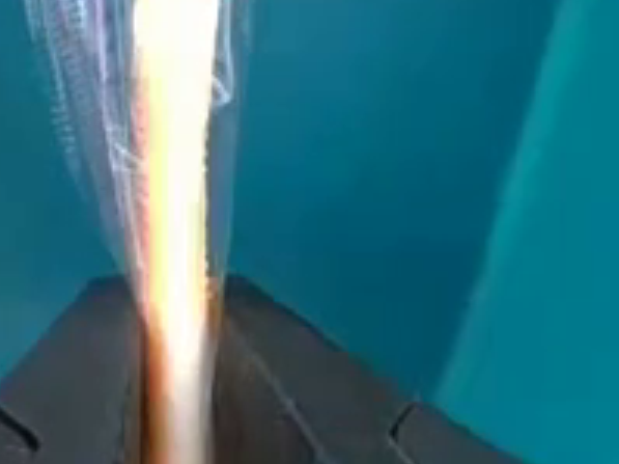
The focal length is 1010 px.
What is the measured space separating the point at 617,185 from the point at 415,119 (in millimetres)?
37

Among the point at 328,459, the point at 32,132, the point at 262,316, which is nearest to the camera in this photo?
the point at 328,459

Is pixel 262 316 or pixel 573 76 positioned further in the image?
pixel 573 76

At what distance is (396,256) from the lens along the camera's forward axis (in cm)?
18.3

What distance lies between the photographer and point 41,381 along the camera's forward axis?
0.256 ft

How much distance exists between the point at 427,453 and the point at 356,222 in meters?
0.111

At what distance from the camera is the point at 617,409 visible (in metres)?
0.145

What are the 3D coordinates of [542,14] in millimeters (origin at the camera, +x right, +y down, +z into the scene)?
(38, -37, 180)

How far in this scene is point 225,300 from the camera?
0.099 metres

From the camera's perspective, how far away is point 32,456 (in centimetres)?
6.7

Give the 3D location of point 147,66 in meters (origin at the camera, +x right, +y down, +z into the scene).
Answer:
(-0.017, -0.017, 0.103)

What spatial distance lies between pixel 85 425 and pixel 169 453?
2.3 cm

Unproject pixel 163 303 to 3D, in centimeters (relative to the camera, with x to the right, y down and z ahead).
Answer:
(-1.4, 0.7, 9.9)

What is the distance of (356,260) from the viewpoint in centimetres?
18.2

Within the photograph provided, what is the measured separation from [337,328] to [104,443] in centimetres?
11.5

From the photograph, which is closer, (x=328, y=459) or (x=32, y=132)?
(x=328, y=459)

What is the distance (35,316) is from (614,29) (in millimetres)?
105

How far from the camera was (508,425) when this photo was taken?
16.9 cm

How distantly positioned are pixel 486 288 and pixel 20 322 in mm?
81

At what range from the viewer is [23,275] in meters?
0.174

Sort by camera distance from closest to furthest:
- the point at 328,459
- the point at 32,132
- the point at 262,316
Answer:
the point at 328,459 → the point at 262,316 → the point at 32,132

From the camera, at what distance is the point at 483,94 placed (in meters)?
0.181
